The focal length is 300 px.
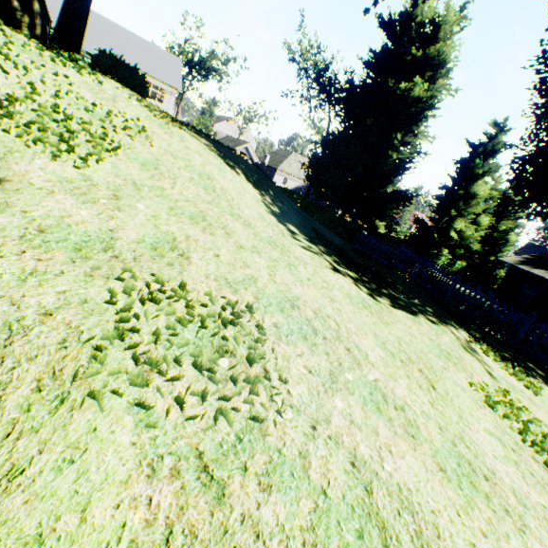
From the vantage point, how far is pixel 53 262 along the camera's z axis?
2.35 metres

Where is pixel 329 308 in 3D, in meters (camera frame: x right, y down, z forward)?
(0.76, 0.46, 4.10)

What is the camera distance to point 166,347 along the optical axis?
209cm

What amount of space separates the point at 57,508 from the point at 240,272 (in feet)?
8.70

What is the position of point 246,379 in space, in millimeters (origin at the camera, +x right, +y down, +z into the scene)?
(-194, 745, 2183)

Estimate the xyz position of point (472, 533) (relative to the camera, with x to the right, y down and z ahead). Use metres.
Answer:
(1.31, 1.70, 2.00)

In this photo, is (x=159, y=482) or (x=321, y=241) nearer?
(x=159, y=482)

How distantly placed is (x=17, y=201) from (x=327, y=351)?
3.18m

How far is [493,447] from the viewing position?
3.14 metres

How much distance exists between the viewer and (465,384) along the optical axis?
4.12 meters

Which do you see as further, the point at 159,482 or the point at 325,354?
the point at 325,354

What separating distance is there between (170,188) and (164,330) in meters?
3.43

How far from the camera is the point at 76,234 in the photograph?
2762 millimetres

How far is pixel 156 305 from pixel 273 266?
7.13 feet

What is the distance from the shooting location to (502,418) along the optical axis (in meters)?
3.75

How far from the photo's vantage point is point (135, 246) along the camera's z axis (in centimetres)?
307

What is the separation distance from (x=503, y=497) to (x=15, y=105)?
699cm

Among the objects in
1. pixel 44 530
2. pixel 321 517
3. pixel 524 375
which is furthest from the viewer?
pixel 524 375

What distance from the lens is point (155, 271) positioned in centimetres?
288

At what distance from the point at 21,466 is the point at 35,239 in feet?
5.68

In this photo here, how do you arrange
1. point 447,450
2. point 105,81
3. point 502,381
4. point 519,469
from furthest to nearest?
point 105,81
point 502,381
point 519,469
point 447,450

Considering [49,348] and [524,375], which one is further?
[524,375]

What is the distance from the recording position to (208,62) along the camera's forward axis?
55.3 metres
